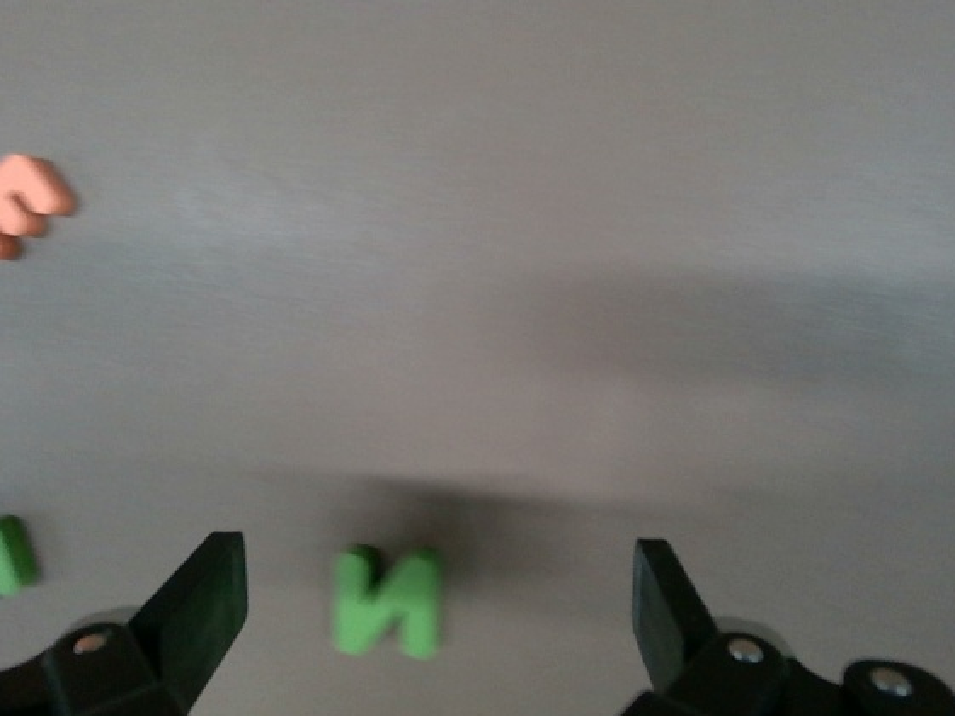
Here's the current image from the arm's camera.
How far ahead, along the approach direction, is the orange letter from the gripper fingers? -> around 4.4cm
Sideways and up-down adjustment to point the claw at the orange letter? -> left: 13.4cm, then up: 9.3cm
